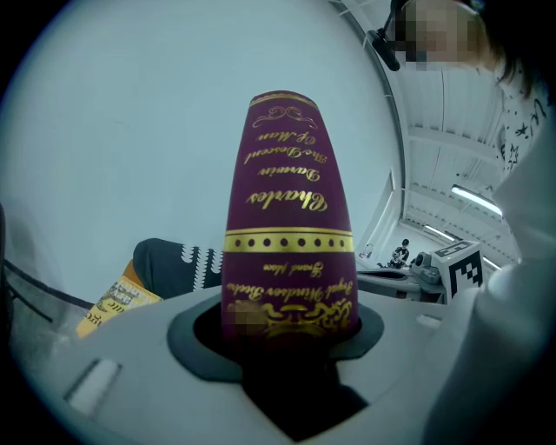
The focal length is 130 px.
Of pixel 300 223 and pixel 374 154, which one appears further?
pixel 374 154

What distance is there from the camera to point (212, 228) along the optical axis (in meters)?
0.519

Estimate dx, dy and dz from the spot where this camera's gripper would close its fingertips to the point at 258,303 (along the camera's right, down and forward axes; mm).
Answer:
(-17, -12, -51)

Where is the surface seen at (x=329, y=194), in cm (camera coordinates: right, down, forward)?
(3.1, -1.6, 7.2)

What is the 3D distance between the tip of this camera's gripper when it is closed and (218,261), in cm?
51.6

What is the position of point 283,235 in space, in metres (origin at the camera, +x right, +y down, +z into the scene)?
(0.003, 0.007, 0.064)

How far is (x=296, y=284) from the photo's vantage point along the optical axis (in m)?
0.060

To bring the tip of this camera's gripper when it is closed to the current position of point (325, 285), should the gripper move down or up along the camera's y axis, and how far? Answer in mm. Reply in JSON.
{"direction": "up", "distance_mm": 20}

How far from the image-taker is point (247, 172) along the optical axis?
0.253ft

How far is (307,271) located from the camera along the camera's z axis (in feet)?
0.201

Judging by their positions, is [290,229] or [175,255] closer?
[290,229]

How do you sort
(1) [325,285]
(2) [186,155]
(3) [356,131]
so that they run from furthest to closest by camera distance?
(3) [356,131] → (2) [186,155] → (1) [325,285]

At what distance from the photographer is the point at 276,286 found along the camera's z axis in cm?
6.0

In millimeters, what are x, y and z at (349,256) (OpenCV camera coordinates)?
(43, 21, 69)

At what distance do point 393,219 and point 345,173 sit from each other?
3858 millimetres

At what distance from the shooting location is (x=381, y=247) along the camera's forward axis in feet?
10.057

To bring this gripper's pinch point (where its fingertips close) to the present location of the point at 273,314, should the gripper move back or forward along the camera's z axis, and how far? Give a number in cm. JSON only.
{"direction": "back", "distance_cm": 5.3}

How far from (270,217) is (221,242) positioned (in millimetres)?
566

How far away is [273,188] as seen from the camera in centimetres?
7.0

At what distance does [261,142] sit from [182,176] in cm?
45.6

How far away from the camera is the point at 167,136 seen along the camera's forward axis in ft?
1.007

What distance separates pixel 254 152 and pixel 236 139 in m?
0.469

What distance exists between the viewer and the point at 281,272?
61 millimetres

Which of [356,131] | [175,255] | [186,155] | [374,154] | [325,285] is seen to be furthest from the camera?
[374,154]

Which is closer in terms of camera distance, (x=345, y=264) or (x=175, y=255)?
(x=345, y=264)

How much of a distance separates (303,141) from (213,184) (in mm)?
470
